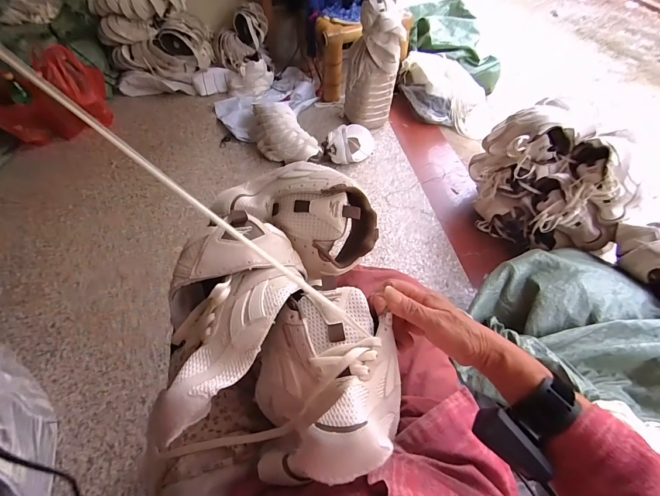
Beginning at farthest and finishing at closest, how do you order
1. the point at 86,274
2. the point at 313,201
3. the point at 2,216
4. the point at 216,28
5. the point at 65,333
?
the point at 216,28 → the point at 2,216 → the point at 86,274 → the point at 65,333 → the point at 313,201

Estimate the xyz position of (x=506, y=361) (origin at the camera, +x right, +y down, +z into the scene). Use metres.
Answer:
(0.172, 0.110, 0.320)

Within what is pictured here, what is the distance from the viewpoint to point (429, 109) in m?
1.471

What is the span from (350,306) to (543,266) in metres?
0.700

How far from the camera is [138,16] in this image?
4.794ft

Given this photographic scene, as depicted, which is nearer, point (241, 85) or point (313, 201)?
point (313, 201)

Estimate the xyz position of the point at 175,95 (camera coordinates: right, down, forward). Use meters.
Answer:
(-0.747, -0.743, 1.605)

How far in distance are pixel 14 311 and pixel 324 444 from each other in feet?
3.401

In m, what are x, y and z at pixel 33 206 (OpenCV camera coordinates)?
(-0.996, -0.140, 1.125)

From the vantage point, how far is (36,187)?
3.871 feet

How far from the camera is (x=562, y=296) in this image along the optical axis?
2.447 ft

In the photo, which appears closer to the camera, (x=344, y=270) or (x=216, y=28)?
(x=344, y=270)

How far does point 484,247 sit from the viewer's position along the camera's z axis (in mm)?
1089

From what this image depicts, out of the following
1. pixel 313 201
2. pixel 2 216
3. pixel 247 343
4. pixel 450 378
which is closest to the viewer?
pixel 247 343

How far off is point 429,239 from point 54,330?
109.7 cm

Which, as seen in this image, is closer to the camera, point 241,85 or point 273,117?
point 273,117

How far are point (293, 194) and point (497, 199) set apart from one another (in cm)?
88.4

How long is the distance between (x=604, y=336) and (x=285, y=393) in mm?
729

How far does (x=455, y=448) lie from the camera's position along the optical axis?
1.263 feet

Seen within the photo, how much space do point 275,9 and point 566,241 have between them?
5.763ft

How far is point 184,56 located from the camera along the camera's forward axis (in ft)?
5.510

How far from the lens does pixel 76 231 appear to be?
1.071m

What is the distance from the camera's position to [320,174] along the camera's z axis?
1.379 ft
